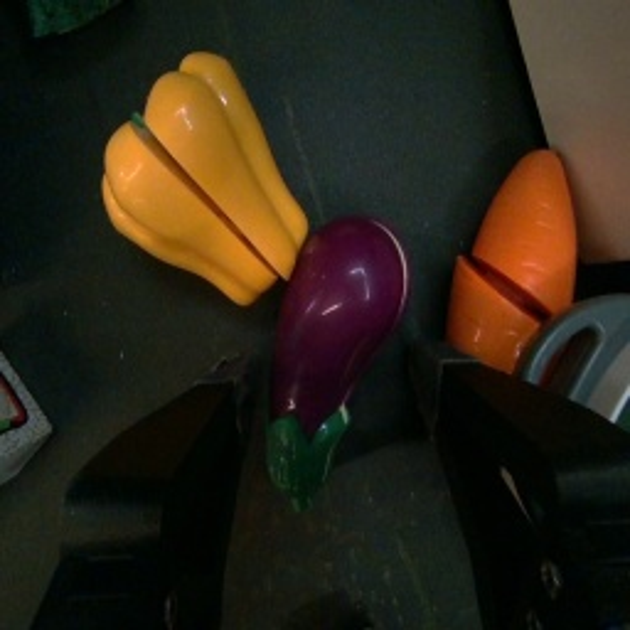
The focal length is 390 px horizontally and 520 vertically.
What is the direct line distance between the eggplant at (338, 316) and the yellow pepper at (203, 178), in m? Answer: Roughly 0.050 m.
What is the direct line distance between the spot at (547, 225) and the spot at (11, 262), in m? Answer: Roughly 0.201 m.
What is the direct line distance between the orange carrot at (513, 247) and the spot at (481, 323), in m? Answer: Roughly 0.022 m.
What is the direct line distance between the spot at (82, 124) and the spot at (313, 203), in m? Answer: Roughly 0.095 m.
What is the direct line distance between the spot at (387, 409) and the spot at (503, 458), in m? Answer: Roughly 0.070 m.
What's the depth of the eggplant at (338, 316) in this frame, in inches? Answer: Roughly 4.7 in.
